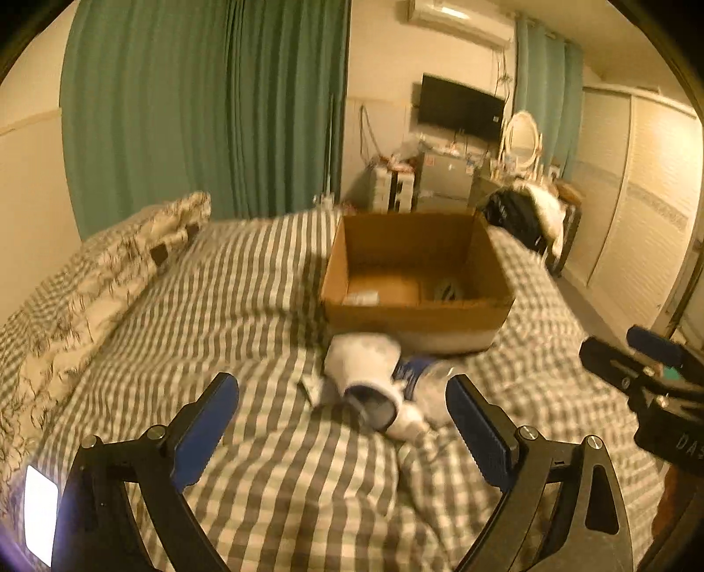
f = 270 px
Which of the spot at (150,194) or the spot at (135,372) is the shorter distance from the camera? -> the spot at (135,372)
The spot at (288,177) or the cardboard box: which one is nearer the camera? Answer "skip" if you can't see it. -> the cardboard box
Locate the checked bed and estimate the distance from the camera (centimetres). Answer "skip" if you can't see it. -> (211,309), 37 cm
